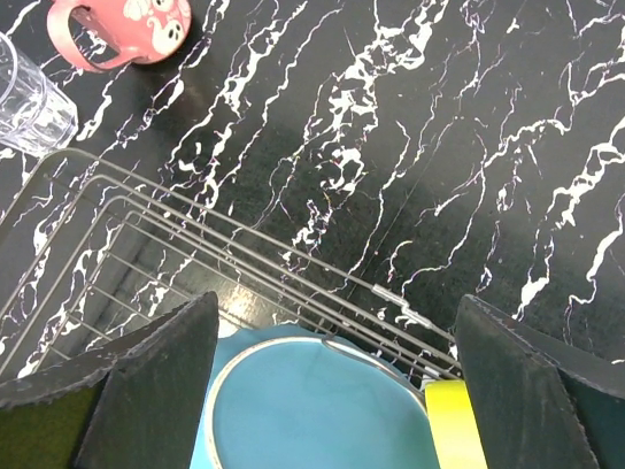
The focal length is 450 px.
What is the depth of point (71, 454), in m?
0.07
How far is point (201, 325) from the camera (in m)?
0.13
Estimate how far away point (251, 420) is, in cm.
23.8
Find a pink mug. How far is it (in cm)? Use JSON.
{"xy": [134, 6], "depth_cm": 37.2}
